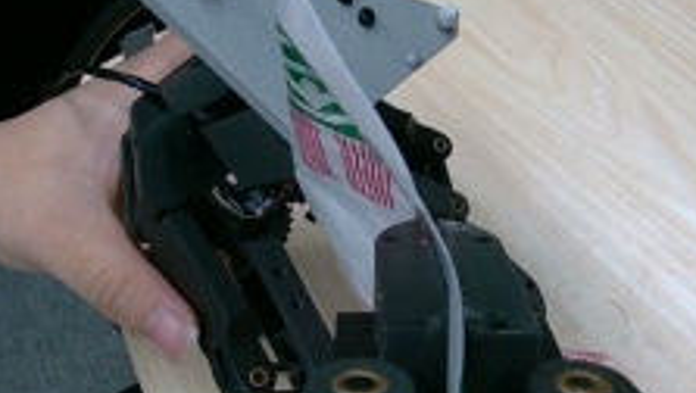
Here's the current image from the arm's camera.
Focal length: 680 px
> Let me know the depth of the spot at pixel (691, 241). I need it in cm. Leave out the unit.
26.0
> The spot at pixel (323, 341) vs the spot at pixel (20, 332), which is nearer the lens?
spot at pixel (323, 341)
> Compute the depth of the spot at pixel (597, 48) in camera coordinates. I need it in cm. Leave out the unit.
33.3
> Which one's further back, the spot at pixel (126, 291) or the spot at pixel (369, 42)?
spot at pixel (126, 291)
> Estimate depth: the spot at pixel (85, 385). I need it in cm. Leave out the unit.
104.3
